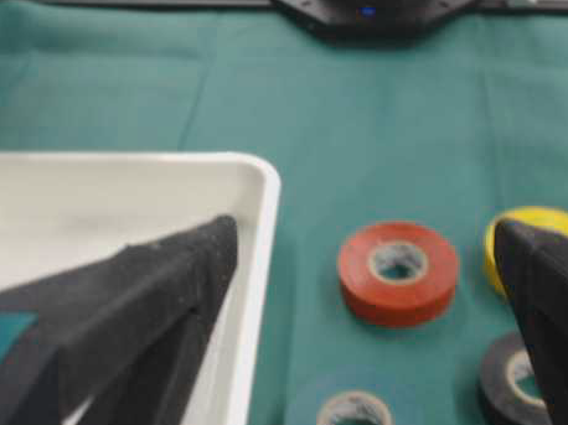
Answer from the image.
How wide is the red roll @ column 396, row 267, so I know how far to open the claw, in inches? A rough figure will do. approx. 3 in
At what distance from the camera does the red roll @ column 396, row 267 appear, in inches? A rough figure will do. approx. 20 in
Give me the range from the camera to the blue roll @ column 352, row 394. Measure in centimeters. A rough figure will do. approx. 41 cm
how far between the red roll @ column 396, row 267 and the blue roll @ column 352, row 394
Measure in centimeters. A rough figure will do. approx. 11 cm
